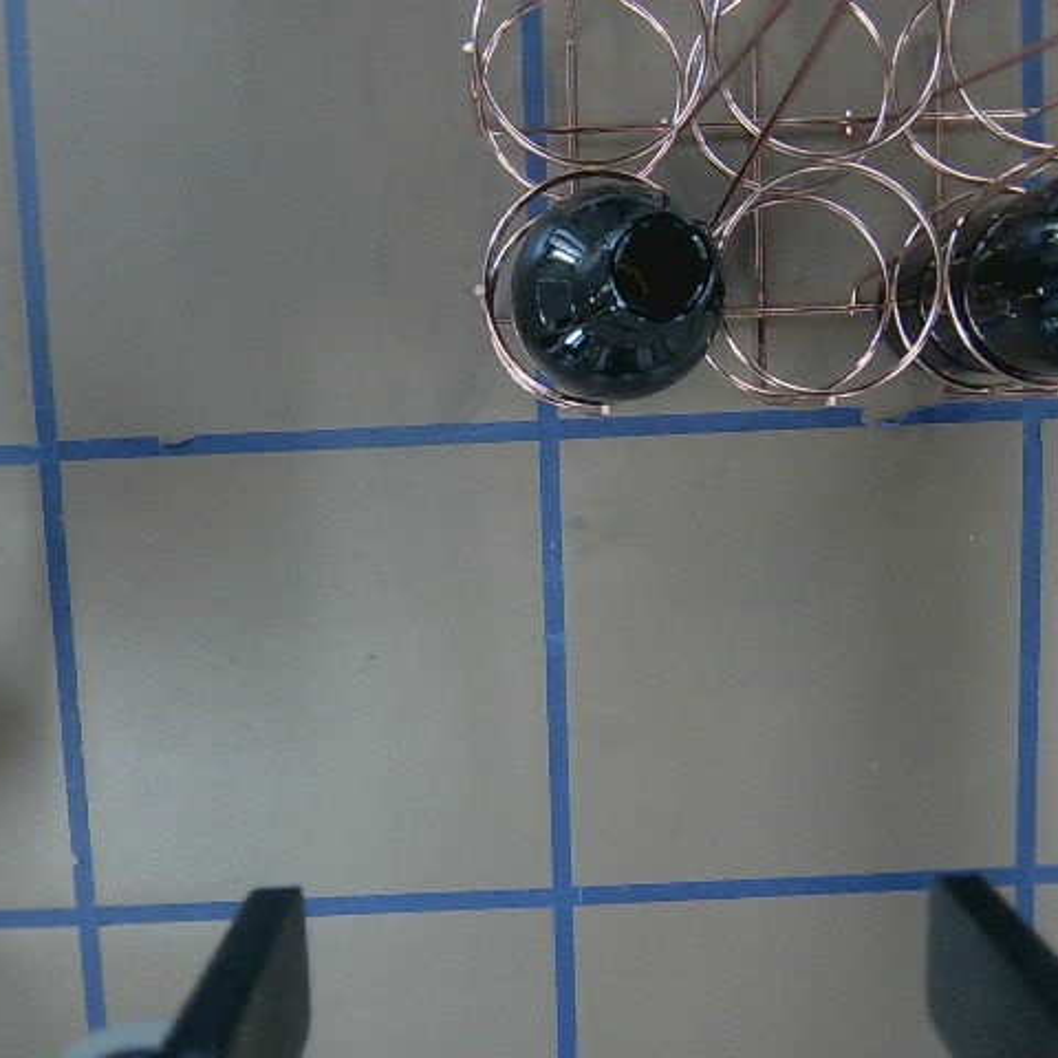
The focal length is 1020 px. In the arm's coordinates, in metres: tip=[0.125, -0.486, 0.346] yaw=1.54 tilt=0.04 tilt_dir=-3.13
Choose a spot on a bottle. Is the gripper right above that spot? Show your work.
Bottle: pixel (613, 287)
Where the gripper would land: (562, 611)
Gap right in the image ≈ 0.009 m
Gap up in the image ≈ 0.111 m
Image right, in the arm's axes = (cos(yaw), sin(yaw)) = (cos(1.54), sin(1.54)) = (0.031, 1.000)
Image up, in the arm's axes = (-sin(yaw), cos(yaw)) = (-1.000, 0.031)
Move = gap right · image right + gap up · image up = 0.009 · (0.031, 1.000) + 0.111 · (-1.000, 0.031) = (-0.111, 0.012) m
Goal = tip + move = (0.125, -0.486) + (-0.111, 0.012) = (0.014, -0.474) m
Distance to move = √((-0.111)² + 0.012²) = 0.112 m
Lined up (within 0.02 m)? 0.112 ≥ 0.02, so no
